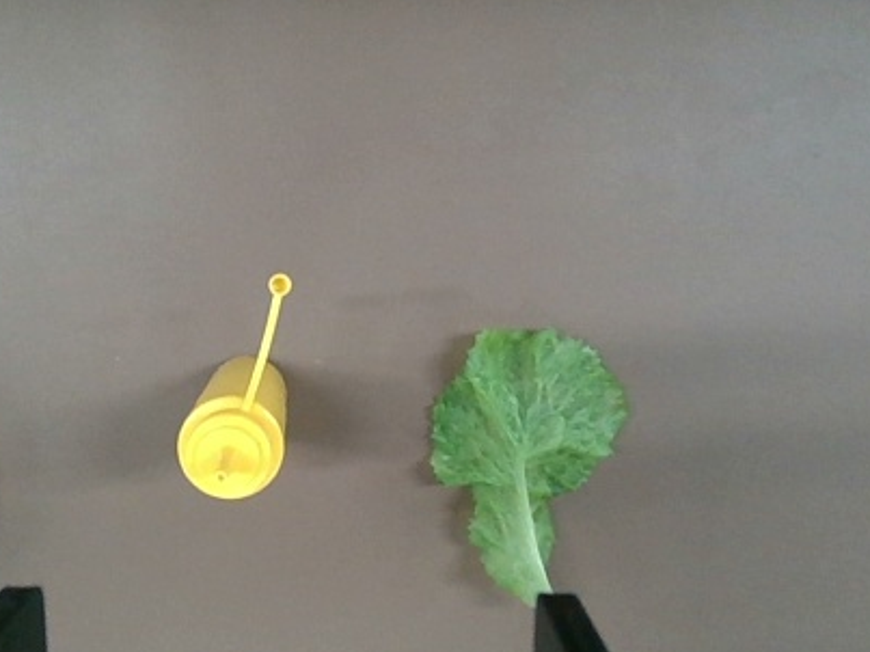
Operator: Which way, rightward or leftward in the camera's view, must the yellow squeeze bottle at (234, 428) be slid to knock into the green lettuce leaf?
Robot: Rightward.
Operator: Putting the yellow squeeze bottle at (234, 428) and the green lettuce leaf in a lunchbox without changing their sideways order in the image, on which side does the green lettuce leaf end up: right or left?
Robot: Right.
